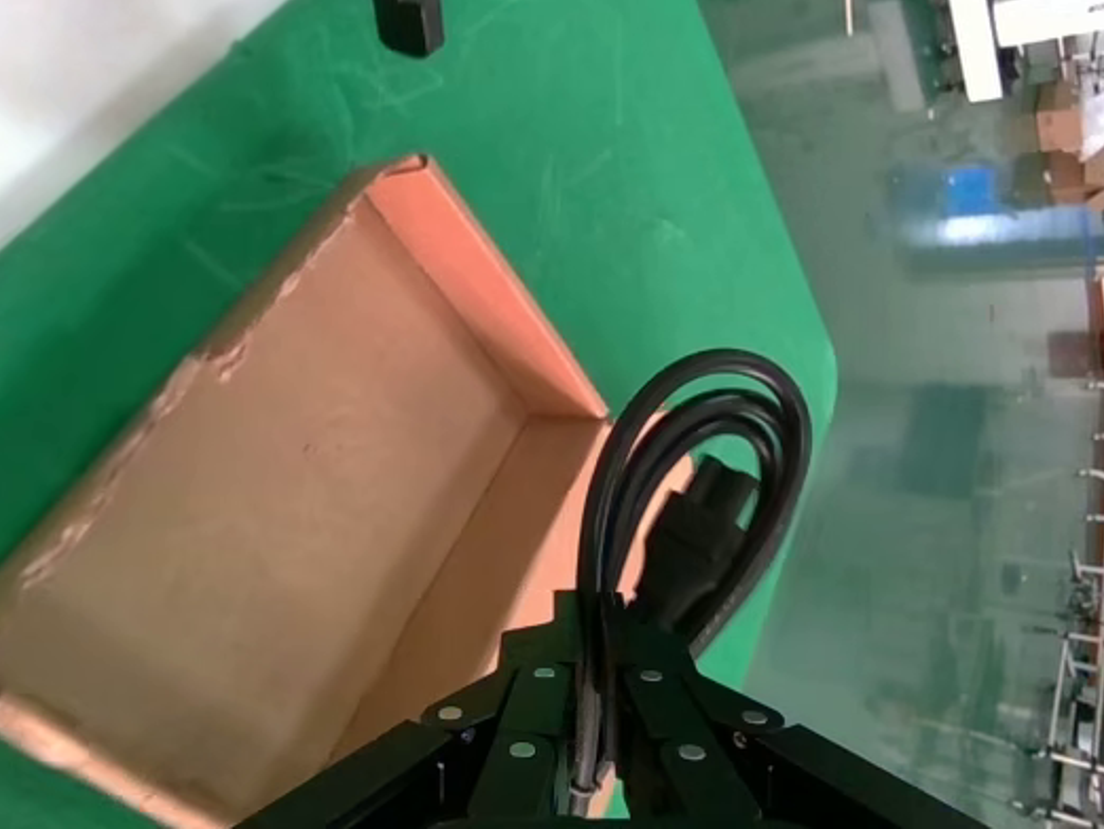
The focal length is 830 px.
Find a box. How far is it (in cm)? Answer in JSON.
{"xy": [301, 553], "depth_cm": 36.6}
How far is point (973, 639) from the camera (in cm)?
429.9
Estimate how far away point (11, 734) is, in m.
0.234
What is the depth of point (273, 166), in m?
0.359
